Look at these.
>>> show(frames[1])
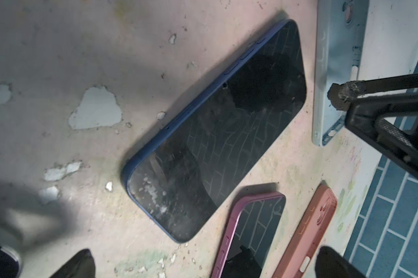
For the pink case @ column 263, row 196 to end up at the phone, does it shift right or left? left
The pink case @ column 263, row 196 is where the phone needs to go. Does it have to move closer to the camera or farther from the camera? farther
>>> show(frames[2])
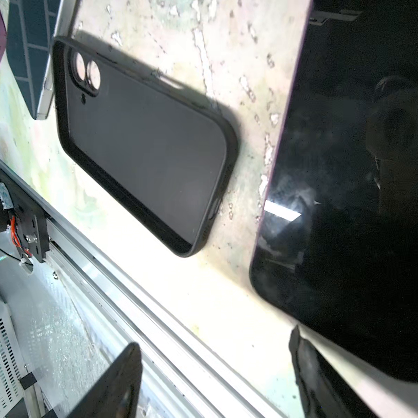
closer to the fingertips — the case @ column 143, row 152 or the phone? the phone
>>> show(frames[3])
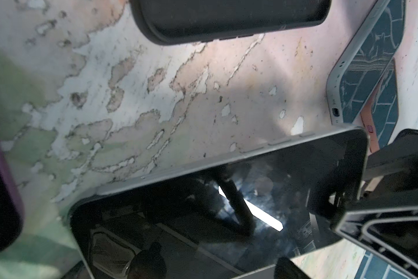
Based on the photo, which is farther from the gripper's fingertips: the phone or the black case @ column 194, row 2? the phone
